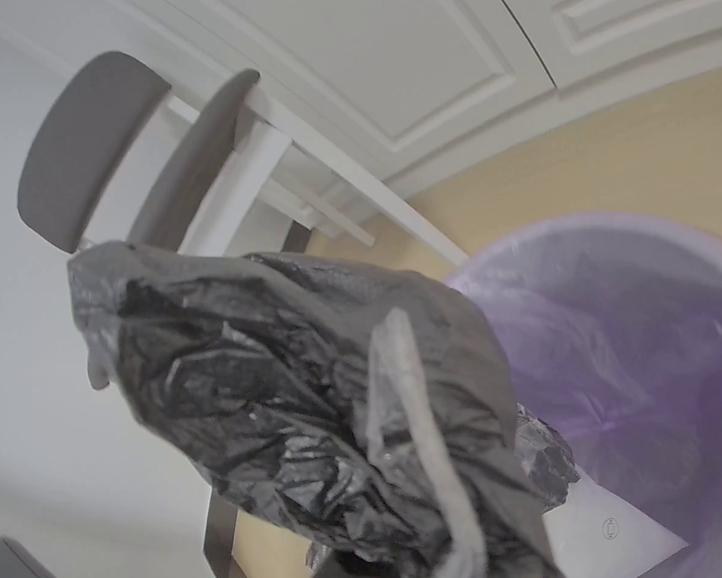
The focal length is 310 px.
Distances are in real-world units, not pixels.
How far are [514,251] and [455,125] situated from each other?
0.48m

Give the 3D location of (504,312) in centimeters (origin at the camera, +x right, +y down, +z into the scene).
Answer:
(9.2, 1.6, 18.7)

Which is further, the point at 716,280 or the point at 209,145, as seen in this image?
the point at 209,145

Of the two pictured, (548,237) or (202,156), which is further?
(202,156)

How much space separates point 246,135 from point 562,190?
45.8cm

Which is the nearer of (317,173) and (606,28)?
(606,28)

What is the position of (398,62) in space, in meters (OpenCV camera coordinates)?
(0.049, -0.385, 0.466)

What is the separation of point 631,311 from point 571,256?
4.9 cm

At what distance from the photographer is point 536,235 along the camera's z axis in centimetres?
15.9

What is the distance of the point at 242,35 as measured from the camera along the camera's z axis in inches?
18.65

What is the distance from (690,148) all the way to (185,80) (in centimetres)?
93.4

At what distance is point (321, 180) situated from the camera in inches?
31.72

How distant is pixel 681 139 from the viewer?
0.898 ft

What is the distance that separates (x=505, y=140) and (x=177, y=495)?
125.1 cm

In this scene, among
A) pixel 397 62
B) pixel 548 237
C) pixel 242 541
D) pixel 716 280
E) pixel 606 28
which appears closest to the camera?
pixel 716 280

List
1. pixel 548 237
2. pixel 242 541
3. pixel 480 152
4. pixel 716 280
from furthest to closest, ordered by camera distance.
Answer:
pixel 242 541 > pixel 480 152 > pixel 548 237 > pixel 716 280

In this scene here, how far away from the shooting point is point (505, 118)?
50.2 centimetres

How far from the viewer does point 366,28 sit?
424 mm

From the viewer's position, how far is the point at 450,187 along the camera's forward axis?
669 mm

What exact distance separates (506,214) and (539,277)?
386mm

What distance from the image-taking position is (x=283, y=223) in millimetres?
1196

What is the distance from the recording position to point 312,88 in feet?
1.82

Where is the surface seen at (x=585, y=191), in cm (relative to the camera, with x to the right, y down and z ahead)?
(33.6, -15.3, 38.7)
